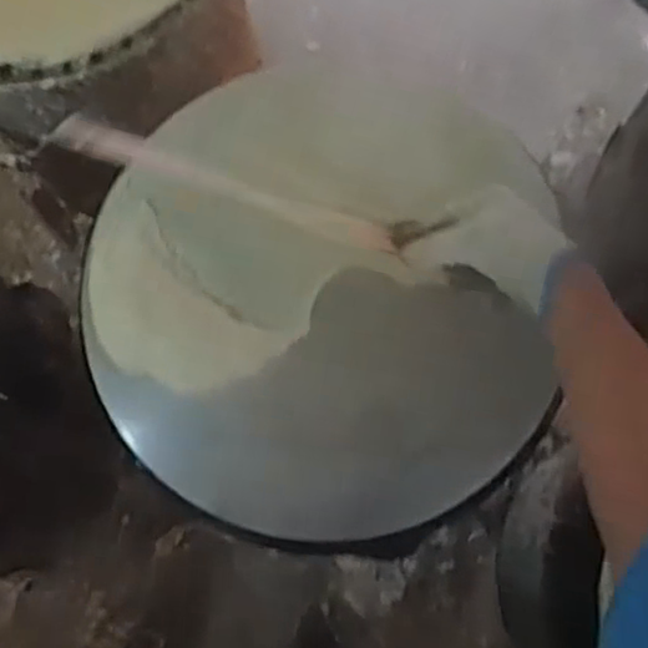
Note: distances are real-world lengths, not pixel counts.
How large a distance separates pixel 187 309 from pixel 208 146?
5.50 inches

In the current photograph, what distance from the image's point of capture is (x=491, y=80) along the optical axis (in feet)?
5.092

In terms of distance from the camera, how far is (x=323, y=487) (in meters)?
0.641

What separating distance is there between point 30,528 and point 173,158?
0.485 meters

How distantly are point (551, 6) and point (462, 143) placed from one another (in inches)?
41.60

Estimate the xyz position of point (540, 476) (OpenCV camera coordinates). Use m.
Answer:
(0.270, 0.189, 1.035)

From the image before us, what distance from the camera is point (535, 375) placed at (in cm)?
62.9

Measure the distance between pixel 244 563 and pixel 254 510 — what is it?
0.829 m

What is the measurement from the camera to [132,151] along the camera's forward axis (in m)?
0.694

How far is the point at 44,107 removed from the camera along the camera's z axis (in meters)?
0.794

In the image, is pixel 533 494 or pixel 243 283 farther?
pixel 533 494

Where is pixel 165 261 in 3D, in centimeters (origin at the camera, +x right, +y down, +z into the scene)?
(-12.9, -5.2, 66.9)

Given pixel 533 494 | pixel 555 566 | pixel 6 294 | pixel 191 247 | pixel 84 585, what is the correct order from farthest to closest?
pixel 84 585 > pixel 533 494 > pixel 555 566 > pixel 6 294 > pixel 191 247

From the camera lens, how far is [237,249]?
64.2 centimetres

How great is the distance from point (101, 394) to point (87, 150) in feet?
0.690

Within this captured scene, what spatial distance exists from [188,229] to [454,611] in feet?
3.222

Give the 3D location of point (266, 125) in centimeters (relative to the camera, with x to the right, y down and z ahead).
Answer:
(-4.8, -16.4, 66.9)

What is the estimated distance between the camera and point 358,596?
4.668 feet

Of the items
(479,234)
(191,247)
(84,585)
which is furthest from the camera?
(84,585)

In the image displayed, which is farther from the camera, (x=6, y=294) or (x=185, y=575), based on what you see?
(x=185, y=575)

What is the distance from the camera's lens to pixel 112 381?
657 mm

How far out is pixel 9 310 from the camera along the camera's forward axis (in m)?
0.744

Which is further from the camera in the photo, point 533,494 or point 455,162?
point 533,494
